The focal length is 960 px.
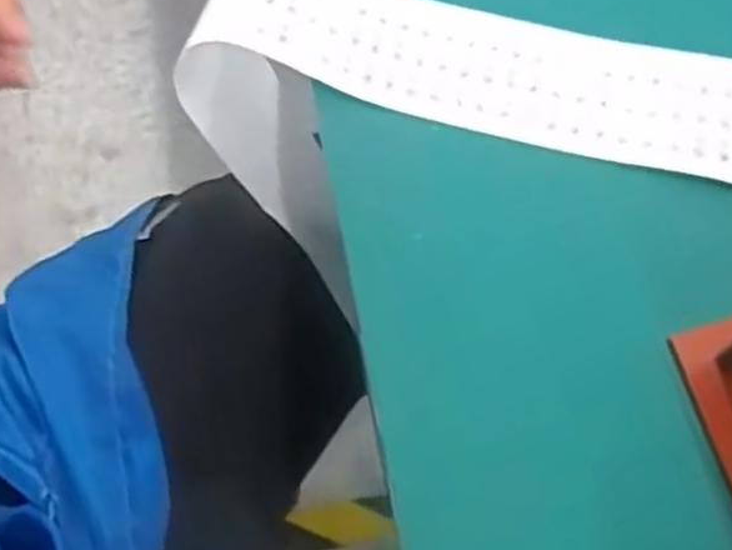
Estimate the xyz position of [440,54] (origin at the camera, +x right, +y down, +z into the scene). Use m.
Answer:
(0.036, -0.107, 0.455)

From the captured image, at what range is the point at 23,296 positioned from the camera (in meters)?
0.534

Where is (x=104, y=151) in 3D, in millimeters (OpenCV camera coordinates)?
(-351, -166, 1254)

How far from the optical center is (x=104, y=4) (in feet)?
4.324

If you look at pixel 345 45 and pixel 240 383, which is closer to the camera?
pixel 345 45

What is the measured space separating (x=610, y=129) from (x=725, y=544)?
7.25 inches

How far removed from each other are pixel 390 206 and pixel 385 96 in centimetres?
5.3

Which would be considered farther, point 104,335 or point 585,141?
point 104,335

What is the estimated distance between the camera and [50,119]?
1256mm

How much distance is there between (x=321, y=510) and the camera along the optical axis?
109.9cm

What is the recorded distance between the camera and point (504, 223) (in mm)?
455

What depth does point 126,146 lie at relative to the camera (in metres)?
1.256

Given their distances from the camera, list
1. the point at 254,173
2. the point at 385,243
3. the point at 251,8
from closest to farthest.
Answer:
1. the point at 251,8
2. the point at 385,243
3. the point at 254,173

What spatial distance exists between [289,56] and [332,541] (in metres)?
0.778

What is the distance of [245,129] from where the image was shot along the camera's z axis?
510mm

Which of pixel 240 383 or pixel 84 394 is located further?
pixel 240 383

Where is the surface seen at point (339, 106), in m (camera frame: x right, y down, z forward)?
(-0.013, -0.079, 0.440)

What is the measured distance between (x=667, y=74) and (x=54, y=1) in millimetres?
1086

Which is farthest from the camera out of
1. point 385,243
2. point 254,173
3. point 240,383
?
point 240,383

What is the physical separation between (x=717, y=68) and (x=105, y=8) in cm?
105.3

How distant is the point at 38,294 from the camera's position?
0.531 metres

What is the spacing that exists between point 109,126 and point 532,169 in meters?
0.931

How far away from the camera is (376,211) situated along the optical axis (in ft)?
1.516
